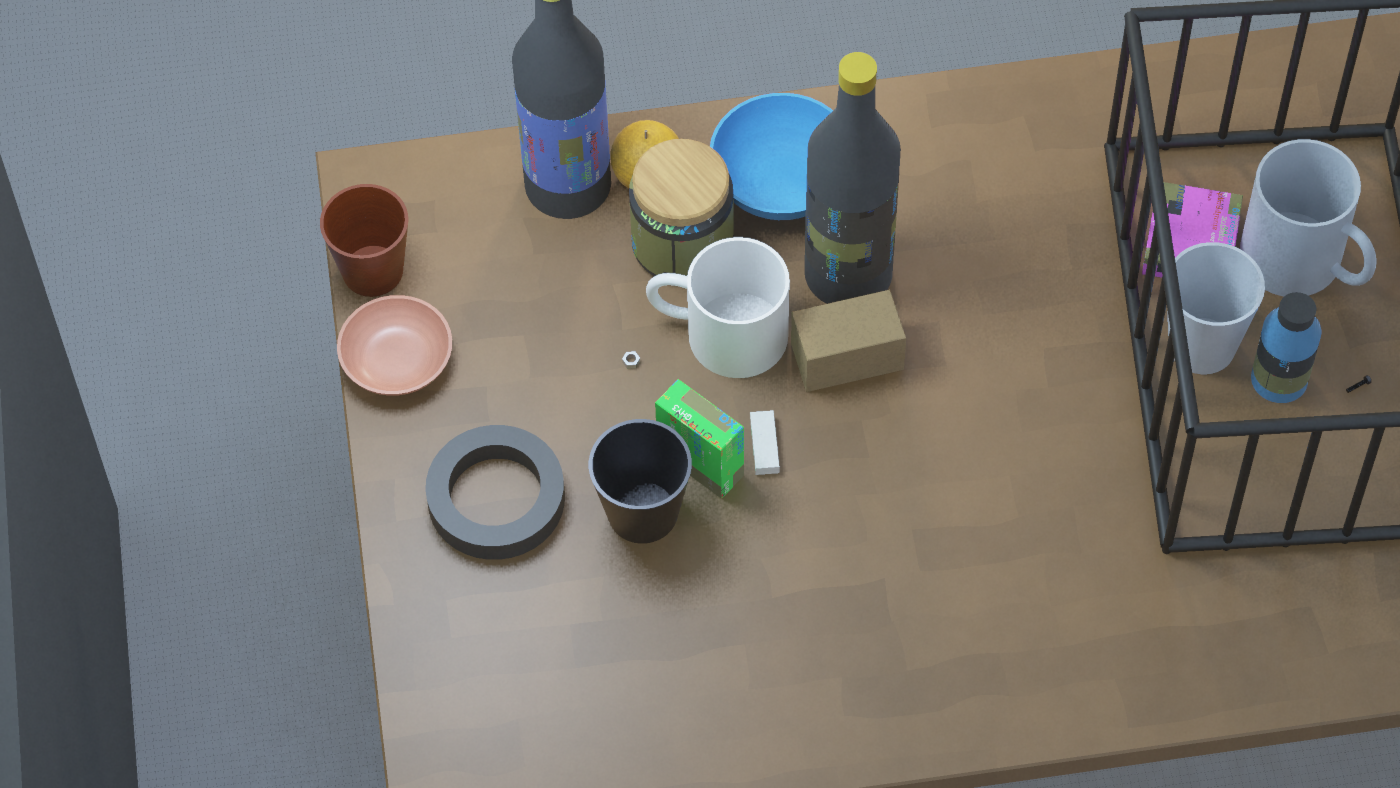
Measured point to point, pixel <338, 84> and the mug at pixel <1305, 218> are 4 ft apart.
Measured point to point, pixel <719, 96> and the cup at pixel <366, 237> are 3 ft apart.
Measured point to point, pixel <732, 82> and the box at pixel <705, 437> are 4 ft apart.
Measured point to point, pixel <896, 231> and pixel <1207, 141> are 1 ft apart.
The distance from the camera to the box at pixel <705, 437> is 9 ft.
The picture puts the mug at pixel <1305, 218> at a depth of 10 ft.
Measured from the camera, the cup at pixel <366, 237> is 10 ft away.
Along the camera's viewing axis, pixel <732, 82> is 13 ft out.
